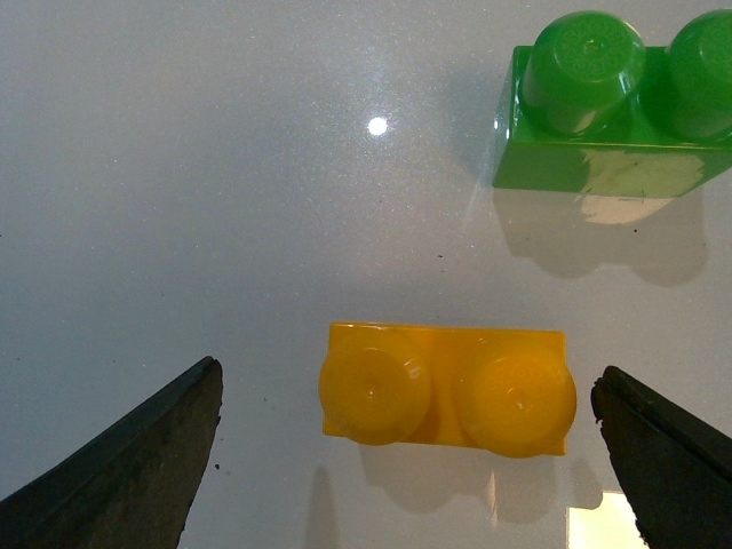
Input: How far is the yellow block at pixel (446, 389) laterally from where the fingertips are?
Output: Right by 0.011 m
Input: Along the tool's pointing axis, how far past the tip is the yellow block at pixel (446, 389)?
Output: 0.007 m
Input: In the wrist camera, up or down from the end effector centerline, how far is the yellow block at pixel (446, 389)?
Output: Down by 0.011 m
